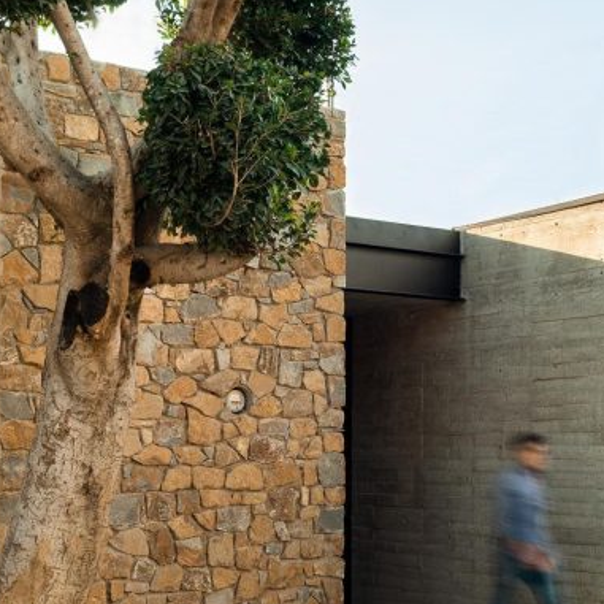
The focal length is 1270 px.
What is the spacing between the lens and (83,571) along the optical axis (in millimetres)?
6438

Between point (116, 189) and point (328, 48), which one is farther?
point (328, 48)

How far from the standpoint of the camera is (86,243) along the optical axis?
646 cm

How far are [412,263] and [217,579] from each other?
3.35 m

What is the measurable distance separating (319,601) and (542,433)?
2.25 meters

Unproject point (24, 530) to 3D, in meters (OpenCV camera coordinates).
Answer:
(-1.37, 1.12, 6.34)

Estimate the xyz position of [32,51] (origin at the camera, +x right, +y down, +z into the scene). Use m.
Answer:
(-1.45, -1.34, 6.75)

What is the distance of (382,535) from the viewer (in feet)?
38.4

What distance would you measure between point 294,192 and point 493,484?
501cm

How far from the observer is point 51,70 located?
818 cm

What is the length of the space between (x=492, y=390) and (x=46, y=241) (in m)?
4.29

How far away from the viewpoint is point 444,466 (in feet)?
36.5

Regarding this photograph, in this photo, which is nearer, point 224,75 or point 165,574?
point 224,75

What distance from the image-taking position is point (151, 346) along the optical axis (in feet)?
28.0

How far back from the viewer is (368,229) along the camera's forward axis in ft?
34.3

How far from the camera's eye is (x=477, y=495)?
10753 millimetres

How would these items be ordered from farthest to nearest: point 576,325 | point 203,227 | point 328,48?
point 576,325 > point 328,48 > point 203,227

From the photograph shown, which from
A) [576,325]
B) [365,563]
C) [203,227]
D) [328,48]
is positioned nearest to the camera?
[203,227]

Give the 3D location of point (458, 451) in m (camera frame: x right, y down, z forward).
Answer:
(1.35, 1.28, 10.99)

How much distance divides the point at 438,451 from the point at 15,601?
557 cm

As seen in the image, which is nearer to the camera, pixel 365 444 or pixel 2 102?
pixel 2 102

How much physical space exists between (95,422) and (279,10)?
2.79 metres

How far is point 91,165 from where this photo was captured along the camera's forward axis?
8.39 metres
